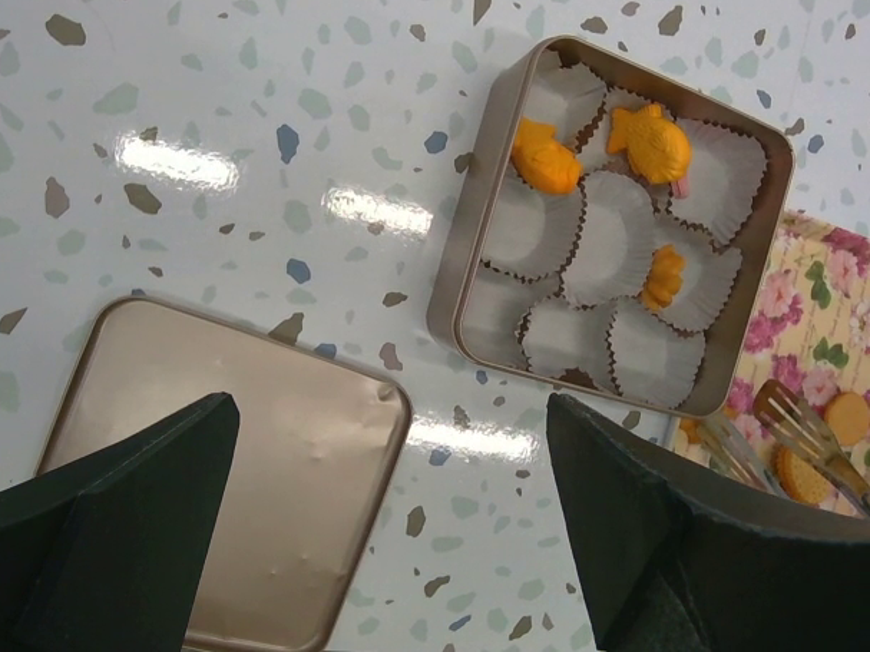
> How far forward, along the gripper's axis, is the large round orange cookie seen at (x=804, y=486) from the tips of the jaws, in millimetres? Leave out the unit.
90
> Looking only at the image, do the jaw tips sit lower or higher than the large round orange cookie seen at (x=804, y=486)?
higher
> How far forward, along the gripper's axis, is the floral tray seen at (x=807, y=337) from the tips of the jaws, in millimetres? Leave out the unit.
183
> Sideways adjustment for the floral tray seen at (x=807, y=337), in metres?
0.30 to the right
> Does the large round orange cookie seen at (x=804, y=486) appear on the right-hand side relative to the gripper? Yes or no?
yes
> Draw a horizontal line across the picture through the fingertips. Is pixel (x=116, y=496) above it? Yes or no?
no
